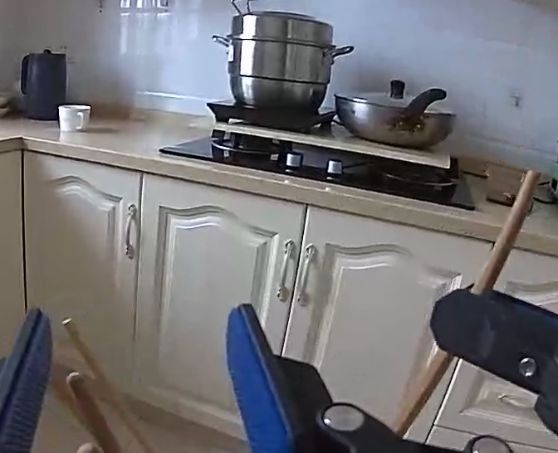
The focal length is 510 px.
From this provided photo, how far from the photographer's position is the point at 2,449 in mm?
68

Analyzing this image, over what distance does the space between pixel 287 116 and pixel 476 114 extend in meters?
0.640

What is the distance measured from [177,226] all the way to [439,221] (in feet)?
2.029

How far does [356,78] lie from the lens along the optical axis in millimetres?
1599

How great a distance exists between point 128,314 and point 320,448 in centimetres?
136.7

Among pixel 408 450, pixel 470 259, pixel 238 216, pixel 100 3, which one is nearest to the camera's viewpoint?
pixel 408 450

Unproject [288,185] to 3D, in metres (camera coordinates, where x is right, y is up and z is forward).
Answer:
(0.022, 0.088, 1.111)

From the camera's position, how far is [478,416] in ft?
3.626

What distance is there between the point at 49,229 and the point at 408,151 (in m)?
1.010

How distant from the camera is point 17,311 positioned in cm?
145.5

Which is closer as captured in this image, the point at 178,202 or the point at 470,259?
the point at 470,259

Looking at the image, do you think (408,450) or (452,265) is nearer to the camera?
(408,450)

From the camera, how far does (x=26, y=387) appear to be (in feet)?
0.281

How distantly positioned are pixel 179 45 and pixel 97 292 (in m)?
0.965

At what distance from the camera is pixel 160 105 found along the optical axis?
186.5cm

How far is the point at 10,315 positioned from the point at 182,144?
763 millimetres

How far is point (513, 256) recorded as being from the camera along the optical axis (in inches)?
39.34

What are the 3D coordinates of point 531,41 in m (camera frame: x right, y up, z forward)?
(0.829, 0.540, 1.392)

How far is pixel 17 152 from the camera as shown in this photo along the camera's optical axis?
131.5cm

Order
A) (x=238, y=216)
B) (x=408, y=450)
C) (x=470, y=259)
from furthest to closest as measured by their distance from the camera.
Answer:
(x=238, y=216)
(x=470, y=259)
(x=408, y=450)

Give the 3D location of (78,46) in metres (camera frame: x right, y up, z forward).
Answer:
(-0.809, 0.757, 1.911)

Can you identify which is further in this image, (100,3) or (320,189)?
(100,3)

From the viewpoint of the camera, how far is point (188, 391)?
1364 millimetres
